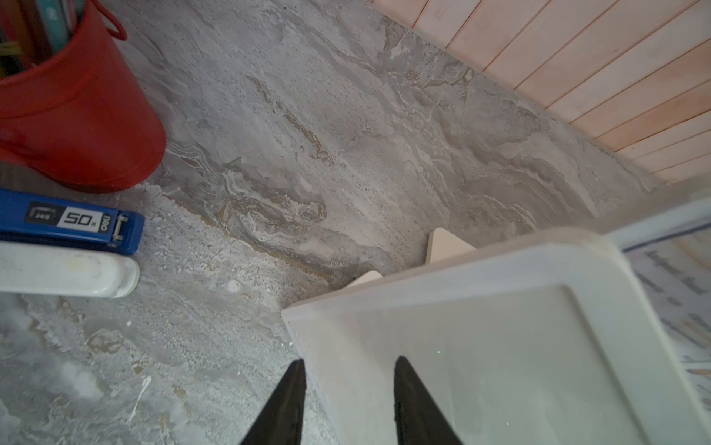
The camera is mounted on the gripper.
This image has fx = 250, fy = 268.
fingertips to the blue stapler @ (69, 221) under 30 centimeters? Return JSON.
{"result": true}
